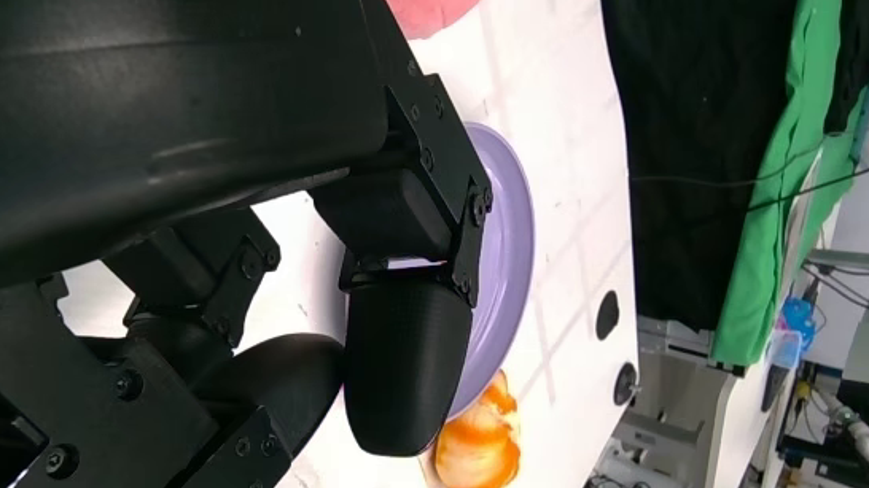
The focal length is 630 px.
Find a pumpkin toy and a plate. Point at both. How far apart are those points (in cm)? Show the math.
Pumpkin toy: pixel (478, 439), depth ≈ 44.8 cm
Plate: pixel (494, 255), depth ≈ 45.7 cm
Gap in the image plane ≈ 13.3 cm
Depth gap = 45.7 − 44.8 = 0.9 cm
Total distance = √(gap in the image plane² + depth gap²) = √(13.3² + 0.9²) = 13.3 cm
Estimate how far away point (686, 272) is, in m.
0.986
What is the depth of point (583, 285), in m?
0.623
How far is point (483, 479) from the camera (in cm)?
45.2
